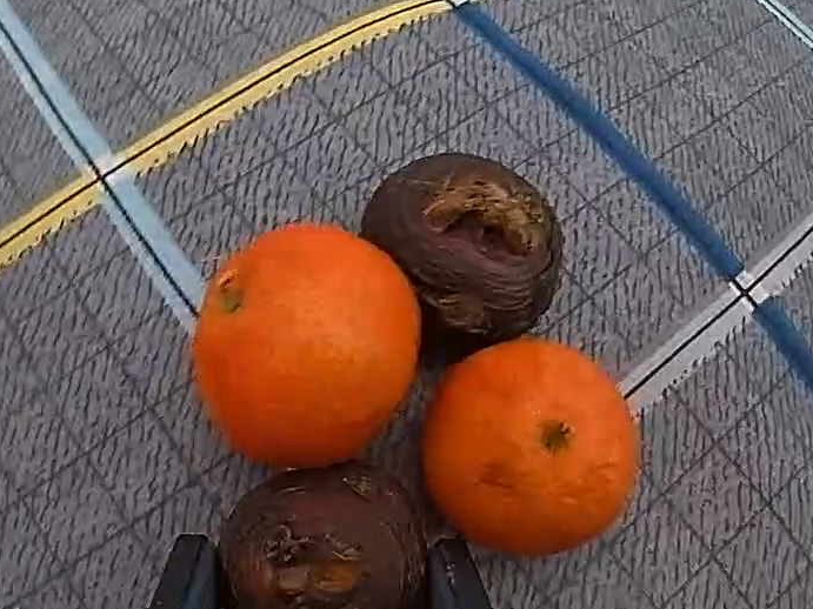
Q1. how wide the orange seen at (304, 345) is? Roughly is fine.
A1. The orange seen at (304, 345) is roughly 35 mm across.

